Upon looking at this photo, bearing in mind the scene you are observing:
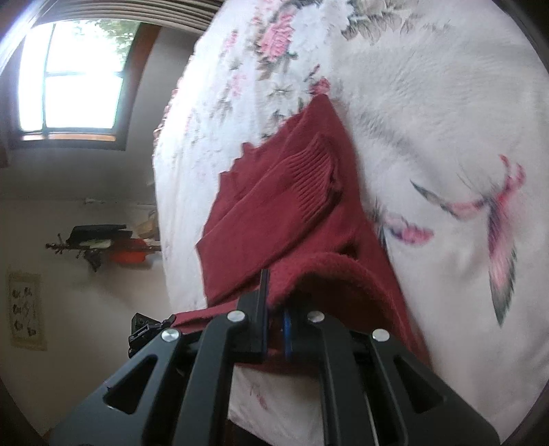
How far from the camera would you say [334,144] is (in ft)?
0.64

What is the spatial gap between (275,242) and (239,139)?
0.25m

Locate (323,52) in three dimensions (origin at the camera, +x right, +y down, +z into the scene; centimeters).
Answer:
(6.4, -23.2, 20.7)

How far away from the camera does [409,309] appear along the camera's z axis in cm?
14.0

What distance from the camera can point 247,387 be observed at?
0.35m

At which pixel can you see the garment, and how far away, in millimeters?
(292, 206), 250 millimeters

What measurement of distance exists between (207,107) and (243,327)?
0.69m

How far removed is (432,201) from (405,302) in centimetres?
8.6

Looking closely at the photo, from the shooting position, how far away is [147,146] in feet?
5.96

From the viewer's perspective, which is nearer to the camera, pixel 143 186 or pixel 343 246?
pixel 343 246

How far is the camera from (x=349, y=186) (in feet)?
0.60

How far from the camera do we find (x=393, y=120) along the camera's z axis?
153mm

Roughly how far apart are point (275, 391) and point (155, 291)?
2420 millimetres

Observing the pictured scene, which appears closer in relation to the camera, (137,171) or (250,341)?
(250,341)

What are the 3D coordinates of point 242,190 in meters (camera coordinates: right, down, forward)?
(-0.059, -0.062, 0.365)

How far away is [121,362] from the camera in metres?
1.49

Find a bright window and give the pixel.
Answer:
(79, 75)

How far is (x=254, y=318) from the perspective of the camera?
82 mm

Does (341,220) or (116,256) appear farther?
(116,256)
